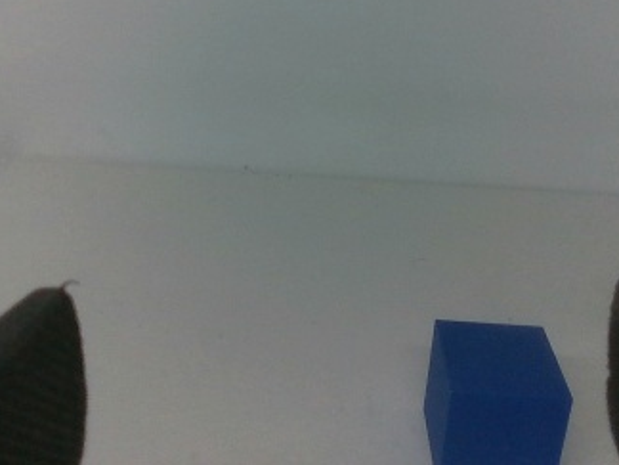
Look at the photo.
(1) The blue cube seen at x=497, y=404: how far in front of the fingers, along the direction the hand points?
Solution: 18.5 centimeters along the approach axis.
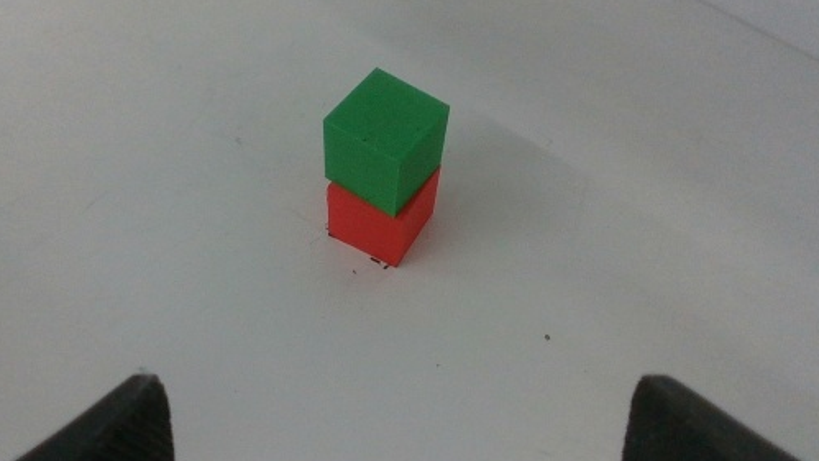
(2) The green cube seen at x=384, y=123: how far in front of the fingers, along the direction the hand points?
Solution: 28.8 centimeters along the approach axis.
